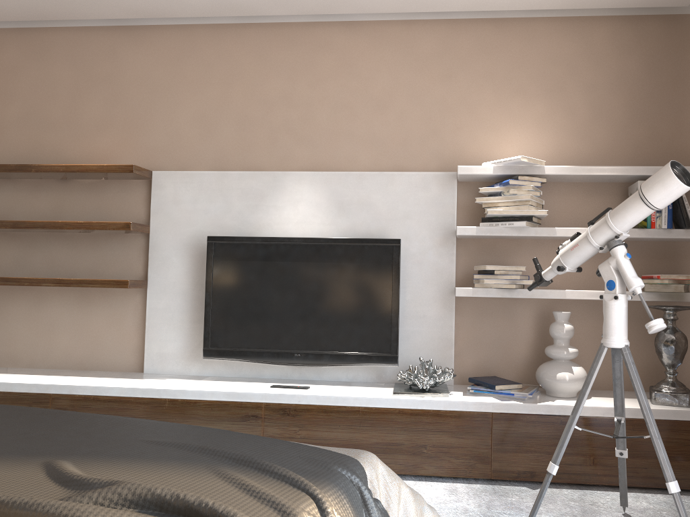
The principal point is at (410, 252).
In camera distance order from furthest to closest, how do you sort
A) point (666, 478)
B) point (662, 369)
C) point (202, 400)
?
1. point (662, 369)
2. point (202, 400)
3. point (666, 478)

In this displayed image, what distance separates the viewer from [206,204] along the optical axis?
3494 millimetres

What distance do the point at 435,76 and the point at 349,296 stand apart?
1.37 metres

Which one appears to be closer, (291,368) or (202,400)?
(202,400)

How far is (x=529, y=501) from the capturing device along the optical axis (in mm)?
2623

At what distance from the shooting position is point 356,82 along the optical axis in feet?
11.5

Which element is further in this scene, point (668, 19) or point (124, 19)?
point (124, 19)

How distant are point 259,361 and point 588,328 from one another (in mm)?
1831

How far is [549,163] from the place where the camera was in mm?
3359

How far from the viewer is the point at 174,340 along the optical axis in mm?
3470

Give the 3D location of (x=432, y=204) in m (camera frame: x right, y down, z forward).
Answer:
(0.13, -0.27, 3.36)

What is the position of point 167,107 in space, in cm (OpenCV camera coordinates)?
(-147, -88, 359)

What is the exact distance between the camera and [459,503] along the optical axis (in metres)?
2.58

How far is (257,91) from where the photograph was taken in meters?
3.54

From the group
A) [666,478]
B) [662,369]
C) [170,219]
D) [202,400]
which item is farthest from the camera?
[170,219]

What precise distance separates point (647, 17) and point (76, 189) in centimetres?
352

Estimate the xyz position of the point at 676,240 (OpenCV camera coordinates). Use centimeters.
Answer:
(144, -6, 321)

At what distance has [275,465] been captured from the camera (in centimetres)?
110

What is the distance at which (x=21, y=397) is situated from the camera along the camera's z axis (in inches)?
122

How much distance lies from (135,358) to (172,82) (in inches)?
66.1

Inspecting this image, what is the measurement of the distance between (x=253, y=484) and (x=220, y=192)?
2719 millimetres

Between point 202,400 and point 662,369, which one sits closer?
point 202,400

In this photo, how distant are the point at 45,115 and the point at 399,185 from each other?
89.1 inches
